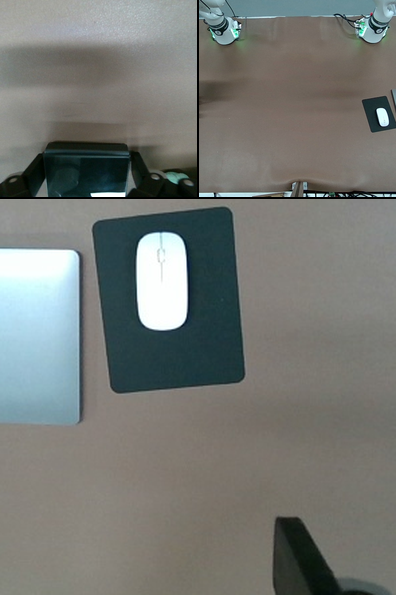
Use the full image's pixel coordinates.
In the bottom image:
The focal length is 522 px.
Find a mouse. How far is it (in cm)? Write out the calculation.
Location: (160, 279)
Edge pixels: (162, 233), (162, 329)
Size in pixels = 329 − 233 = 96 px
True size ≈ 11.0 cm
Distance from the camera = focal length × true size / size in pixels = 522 × 11.0 / 96 = 59.8 cm
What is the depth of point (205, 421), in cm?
63.9
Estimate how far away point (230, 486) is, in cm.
65.0
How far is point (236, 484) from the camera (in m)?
0.650
